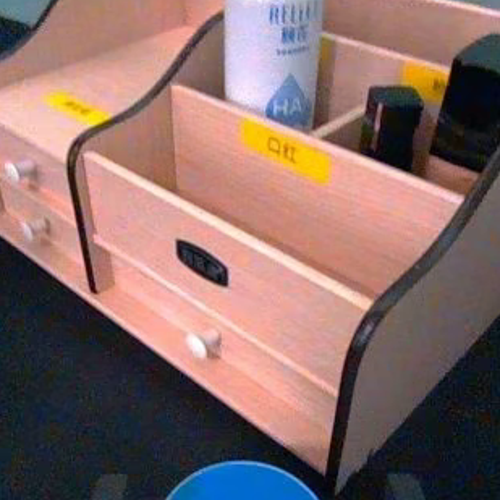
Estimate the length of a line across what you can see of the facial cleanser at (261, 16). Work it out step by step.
Physical span ≈ 4.3 cm
Opposite edges: (224, 15), (322, 18)
Apparent span = √((322 − 224)² + (18 − 15)²) = 98 px
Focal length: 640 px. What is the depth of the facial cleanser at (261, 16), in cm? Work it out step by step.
Depth = focal length × physical span ÷ apparent span = 640 × 4.3 ÷ 98 = 28.1 cm
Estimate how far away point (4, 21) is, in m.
0.710
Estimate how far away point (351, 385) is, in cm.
21.3
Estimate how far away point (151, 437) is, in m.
0.282
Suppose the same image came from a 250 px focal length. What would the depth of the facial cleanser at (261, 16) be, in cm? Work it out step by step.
Depth = focal length × physical span ÷ apparent span = 250 × 4.3 ÷ 98 = 11.0 cm
